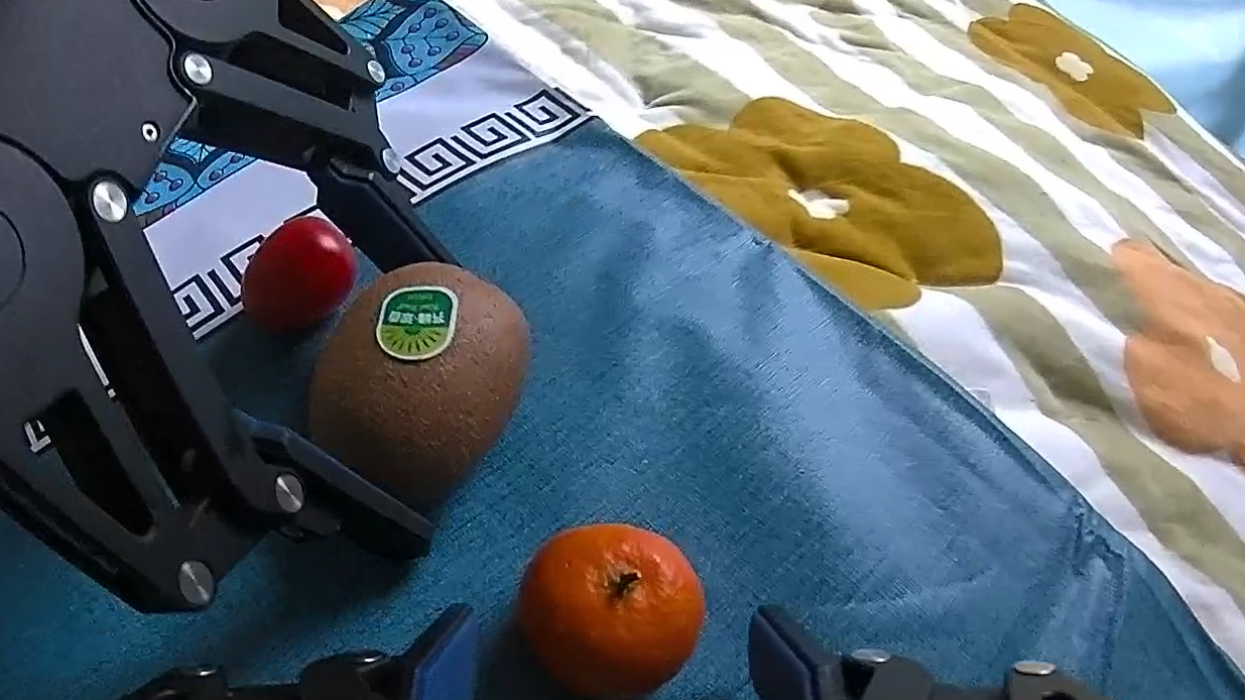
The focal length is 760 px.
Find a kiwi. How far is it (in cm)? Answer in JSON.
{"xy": [419, 383], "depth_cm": 16.5}
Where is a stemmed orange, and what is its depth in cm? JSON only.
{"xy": [610, 610], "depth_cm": 14.8}
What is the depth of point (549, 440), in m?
0.198
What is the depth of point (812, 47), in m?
0.689
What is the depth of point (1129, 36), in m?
0.939
